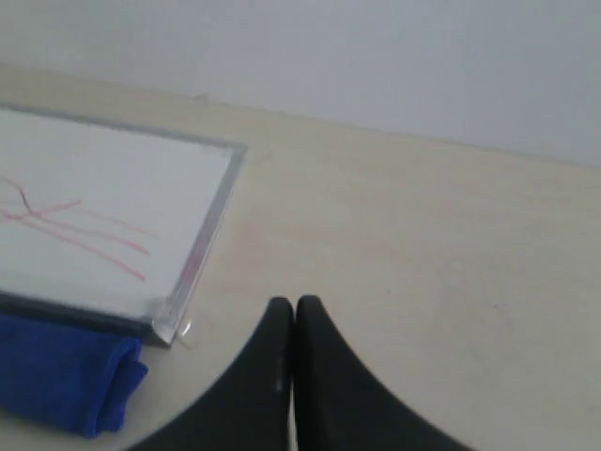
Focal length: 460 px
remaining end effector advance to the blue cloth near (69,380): 171 mm
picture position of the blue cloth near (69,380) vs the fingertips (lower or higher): lower
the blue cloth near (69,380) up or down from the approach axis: down
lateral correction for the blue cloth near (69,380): left
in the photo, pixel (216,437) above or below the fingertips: below
